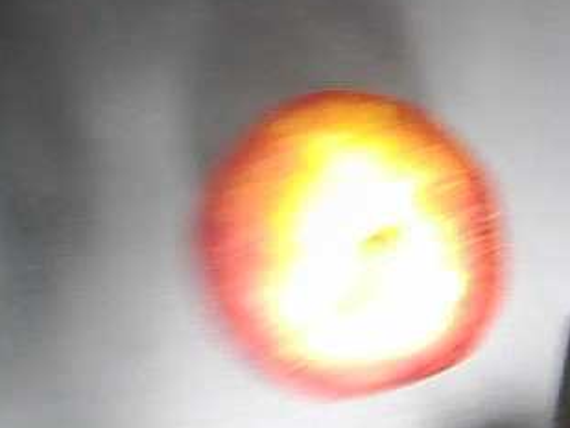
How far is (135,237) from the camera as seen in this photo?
25.2 cm

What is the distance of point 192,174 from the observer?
24.9 cm

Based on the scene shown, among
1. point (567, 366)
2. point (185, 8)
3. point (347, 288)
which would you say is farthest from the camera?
point (185, 8)

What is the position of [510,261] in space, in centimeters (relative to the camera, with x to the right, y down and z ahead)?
(6.2, 1.3, 25.5)

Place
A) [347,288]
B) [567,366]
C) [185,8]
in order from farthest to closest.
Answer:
[185,8] > [347,288] > [567,366]

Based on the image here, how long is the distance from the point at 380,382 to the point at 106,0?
0.125m

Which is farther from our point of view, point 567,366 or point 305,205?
point 305,205

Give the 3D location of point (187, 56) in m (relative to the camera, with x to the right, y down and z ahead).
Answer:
(-0.026, -0.043, 0.246)

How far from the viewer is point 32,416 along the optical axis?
258mm

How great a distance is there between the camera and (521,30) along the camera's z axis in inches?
9.73

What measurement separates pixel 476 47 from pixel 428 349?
0.093 meters

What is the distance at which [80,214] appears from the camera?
251mm

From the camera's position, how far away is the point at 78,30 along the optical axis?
24.5cm

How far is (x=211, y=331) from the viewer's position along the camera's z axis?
0.255 meters

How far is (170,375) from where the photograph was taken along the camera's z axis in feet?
0.843

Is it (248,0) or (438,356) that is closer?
(438,356)

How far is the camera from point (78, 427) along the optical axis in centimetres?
25.9

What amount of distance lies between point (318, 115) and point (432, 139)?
2.6 cm

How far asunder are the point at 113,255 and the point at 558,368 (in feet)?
0.521

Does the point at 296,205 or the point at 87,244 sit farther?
the point at 87,244

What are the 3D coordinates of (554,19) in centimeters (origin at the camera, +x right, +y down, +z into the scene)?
(7.2, -5.2, 24.7)

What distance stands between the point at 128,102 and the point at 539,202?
11.5cm
